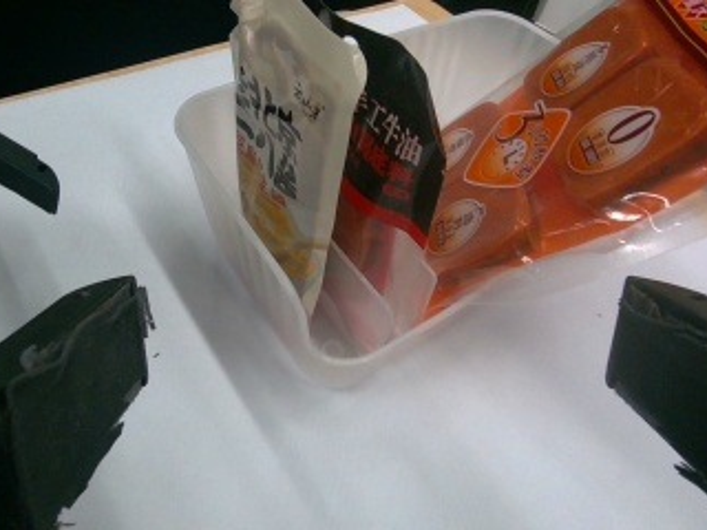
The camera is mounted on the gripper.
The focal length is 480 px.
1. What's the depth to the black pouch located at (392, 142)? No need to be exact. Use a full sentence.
The depth of the black pouch located at (392, 142) is 17 centimeters.
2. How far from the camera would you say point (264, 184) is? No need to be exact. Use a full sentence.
The image puts point (264, 184) at a depth of 20 centimeters.
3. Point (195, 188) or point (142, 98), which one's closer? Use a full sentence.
Depth-wise, of point (142, 98) and point (195, 188), the nearer is point (195, 188).
